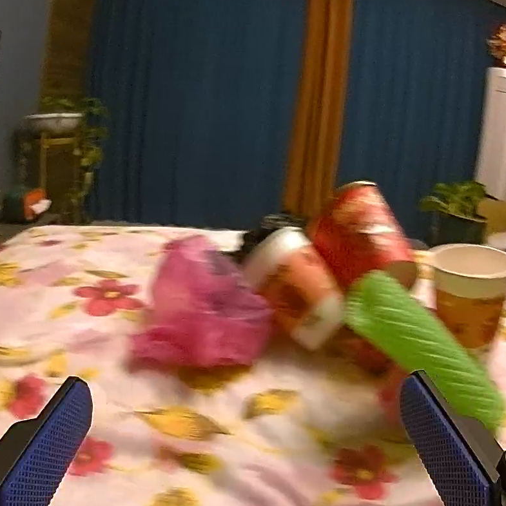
[INFO] camera depth of the upright paper cup: 22.9 centimeters
[INFO] tipped white-and-red cup (x, y): (300, 291)
[INFO] pixel of the red can: (364, 236)
[INFO] ribbed green sleeve (x, y): (428, 346)
